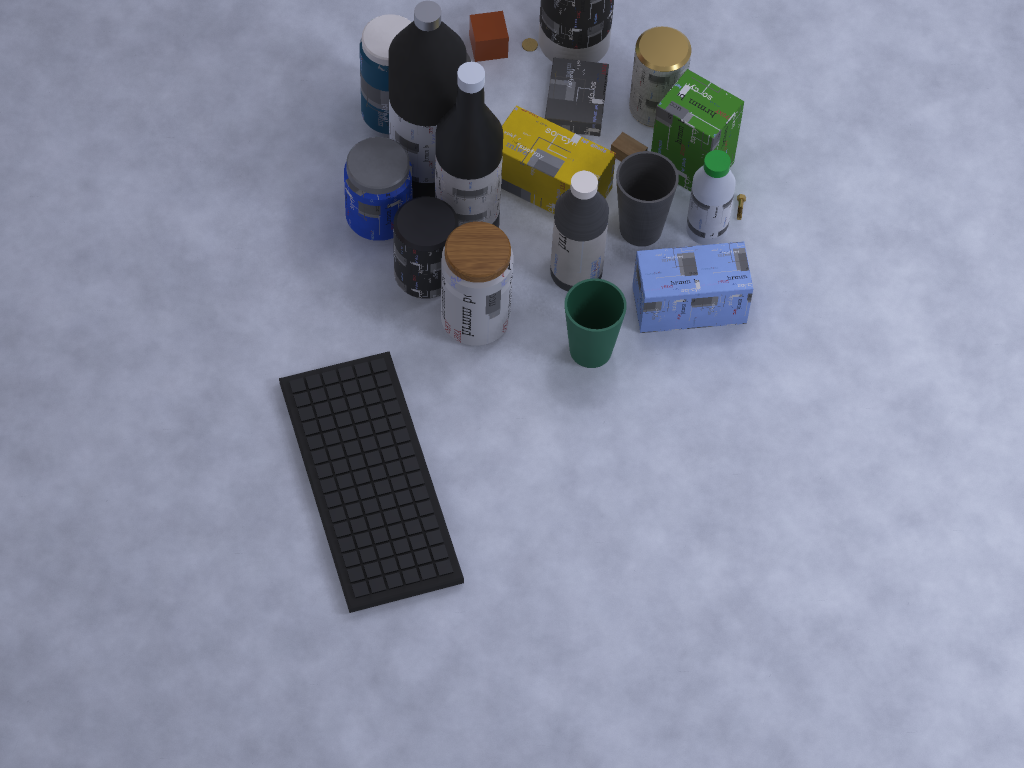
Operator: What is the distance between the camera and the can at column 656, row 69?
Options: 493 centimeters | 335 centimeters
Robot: 335 centimeters
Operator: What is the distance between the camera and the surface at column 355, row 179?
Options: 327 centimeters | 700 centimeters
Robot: 327 centimeters
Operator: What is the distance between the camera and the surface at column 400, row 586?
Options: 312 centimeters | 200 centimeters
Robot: 312 centimeters
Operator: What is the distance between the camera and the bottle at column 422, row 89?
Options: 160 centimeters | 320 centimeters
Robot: 320 centimeters
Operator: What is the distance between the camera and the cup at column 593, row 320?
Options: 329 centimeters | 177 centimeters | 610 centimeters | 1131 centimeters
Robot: 329 centimeters
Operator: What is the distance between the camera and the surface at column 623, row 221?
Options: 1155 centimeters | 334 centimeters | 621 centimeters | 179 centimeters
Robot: 334 centimeters
